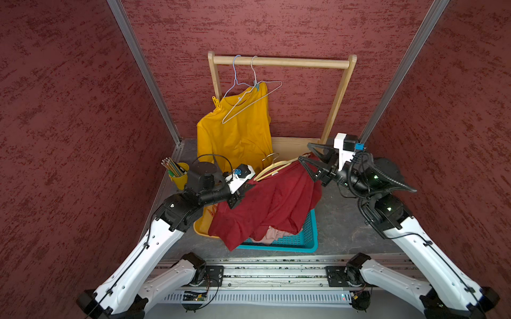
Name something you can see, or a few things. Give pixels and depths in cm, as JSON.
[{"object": "white wire hanger", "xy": [264, 96], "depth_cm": 91.7}, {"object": "pencils bundle", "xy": [169, 163], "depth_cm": 89.5}]
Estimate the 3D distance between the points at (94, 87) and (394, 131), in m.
1.28
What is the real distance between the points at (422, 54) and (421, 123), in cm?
28.7
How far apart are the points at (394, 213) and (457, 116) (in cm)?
50.3
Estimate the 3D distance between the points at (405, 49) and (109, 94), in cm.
122.1
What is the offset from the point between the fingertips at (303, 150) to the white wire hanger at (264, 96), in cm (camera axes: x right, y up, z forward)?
-10.6, 27.5, 37.0
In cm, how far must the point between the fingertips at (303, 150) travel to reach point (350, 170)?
13.3
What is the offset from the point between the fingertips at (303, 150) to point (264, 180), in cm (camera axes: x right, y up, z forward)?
-10.6, -9.7, 10.2
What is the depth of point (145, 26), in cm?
77.7
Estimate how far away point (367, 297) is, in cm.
72.0
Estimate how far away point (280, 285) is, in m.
0.74
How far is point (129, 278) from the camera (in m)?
0.39
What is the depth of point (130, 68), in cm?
81.9
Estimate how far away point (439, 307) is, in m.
0.41
